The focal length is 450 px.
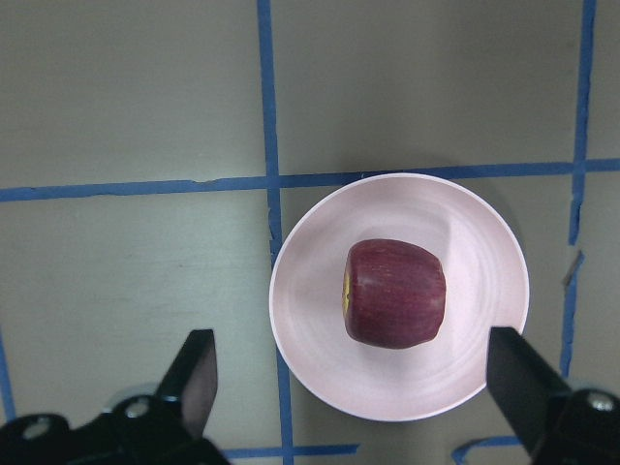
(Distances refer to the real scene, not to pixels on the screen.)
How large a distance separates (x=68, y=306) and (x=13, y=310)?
0.047 metres

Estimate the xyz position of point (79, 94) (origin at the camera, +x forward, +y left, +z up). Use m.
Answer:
(0.342, 0.180, 0.103)

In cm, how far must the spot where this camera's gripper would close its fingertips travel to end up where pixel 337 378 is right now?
23.0

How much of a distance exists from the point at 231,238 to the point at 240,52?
0.467 ft

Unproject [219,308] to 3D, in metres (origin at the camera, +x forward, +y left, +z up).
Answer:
(0.376, 0.082, -0.064)

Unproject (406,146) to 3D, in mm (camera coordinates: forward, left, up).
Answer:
(351, -68, 65)

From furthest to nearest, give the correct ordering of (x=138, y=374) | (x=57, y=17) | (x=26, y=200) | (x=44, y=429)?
(x=138, y=374) > (x=26, y=200) > (x=57, y=17) > (x=44, y=429)

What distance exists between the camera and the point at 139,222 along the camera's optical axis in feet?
1.186

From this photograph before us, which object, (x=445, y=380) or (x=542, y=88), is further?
(x=445, y=380)

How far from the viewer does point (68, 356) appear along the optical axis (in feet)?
1.257

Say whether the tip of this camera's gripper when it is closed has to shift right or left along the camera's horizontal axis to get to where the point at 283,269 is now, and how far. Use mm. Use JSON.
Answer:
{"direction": "left", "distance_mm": 38}

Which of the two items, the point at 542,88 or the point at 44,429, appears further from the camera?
the point at 542,88

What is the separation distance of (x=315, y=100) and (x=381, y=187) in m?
0.083

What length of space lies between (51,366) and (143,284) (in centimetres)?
11.2

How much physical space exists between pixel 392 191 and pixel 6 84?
11.93 inches

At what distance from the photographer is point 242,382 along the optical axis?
1.275 feet

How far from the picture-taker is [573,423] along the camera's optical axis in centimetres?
9.2

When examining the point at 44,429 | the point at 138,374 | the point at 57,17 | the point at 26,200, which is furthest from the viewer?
the point at 138,374

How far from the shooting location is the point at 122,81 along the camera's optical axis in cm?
34.1

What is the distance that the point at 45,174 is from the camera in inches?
13.93

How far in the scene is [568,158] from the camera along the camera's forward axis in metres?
0.353

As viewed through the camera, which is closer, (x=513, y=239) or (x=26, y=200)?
(x=513, y=239)

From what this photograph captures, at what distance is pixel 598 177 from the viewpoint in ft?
1.166

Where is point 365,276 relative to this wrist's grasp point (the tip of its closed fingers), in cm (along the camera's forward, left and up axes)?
(13.3, -1.9, 0.9)

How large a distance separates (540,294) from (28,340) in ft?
1.408

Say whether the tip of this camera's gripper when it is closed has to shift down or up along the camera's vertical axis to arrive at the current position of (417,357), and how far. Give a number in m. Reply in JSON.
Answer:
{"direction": "down", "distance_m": 0.068}

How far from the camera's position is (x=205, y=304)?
1.230 feet
